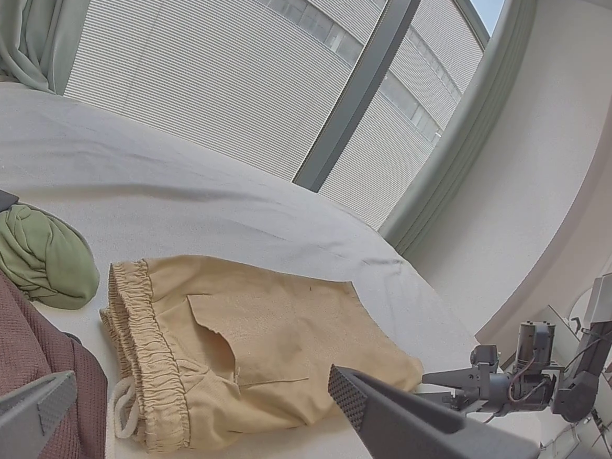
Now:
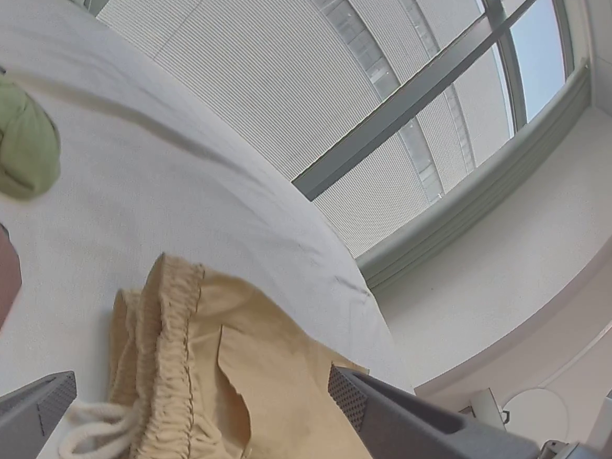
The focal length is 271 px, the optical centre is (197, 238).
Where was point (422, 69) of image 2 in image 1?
[377, 23]
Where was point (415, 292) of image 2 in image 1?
[447, 240]
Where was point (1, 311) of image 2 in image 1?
[100, 405]
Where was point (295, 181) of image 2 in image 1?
[296, 178]
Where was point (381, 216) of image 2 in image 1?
[388, 181]
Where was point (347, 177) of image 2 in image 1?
[343, 157]
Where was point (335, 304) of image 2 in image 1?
[370, 288]
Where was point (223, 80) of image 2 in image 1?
[197, 112]
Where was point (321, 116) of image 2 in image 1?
[298, 110]
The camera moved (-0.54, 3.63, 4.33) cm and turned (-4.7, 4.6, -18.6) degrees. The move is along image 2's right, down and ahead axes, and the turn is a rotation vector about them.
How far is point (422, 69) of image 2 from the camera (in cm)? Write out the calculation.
Match in image 1: (377, 23)
Lens distortion: too large to triangulate
Depth by eye ≈ 100.2 cm
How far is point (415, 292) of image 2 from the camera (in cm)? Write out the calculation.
Match in image 1: (447, 240)
Lens distortion: too large to triangulate
Depth by eye ≈ 155.9 cm
